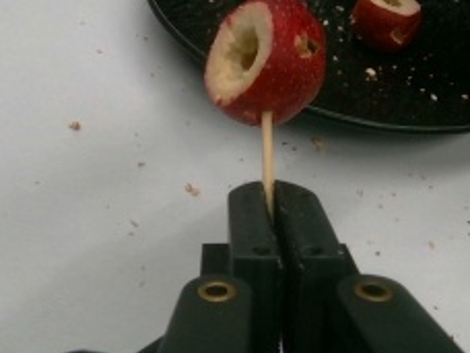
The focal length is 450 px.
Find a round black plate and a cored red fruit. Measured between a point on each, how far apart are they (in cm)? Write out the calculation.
Round black plate: pixel (456, 81), depth ~ 19.8 cm
Cored red fruit: pixel (266, 60), depth ~ 8.6 cm
Offset in the image plane ~ 9.9 cm
Depth offset = 19.8 - 8.6 = 11.2 cm
Straight-line distance = sqrt(offset in the image plane**2 + depth offset**2) = sqrt(9.9**2 + 11.2**2) = 14.9 cm
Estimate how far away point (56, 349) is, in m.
0.13
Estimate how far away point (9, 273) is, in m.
0.14
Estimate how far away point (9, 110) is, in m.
0.18
